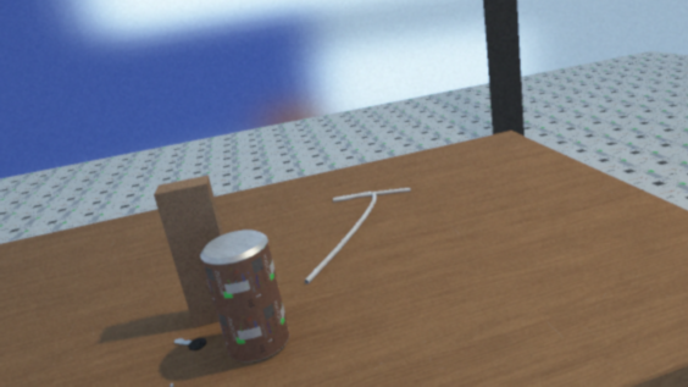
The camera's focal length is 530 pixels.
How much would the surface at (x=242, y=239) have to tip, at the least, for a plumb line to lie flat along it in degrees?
90
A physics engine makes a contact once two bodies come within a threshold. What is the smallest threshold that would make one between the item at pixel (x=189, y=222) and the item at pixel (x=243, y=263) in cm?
3.4
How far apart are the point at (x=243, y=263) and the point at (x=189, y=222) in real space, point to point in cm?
11.2
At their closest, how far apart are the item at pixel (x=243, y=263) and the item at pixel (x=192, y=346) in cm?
3.0
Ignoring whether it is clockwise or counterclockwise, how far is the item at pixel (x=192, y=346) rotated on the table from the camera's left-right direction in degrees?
24
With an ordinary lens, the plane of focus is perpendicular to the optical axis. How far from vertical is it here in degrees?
21
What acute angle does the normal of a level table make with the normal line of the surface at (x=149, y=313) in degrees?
0
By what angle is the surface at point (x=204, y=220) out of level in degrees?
90
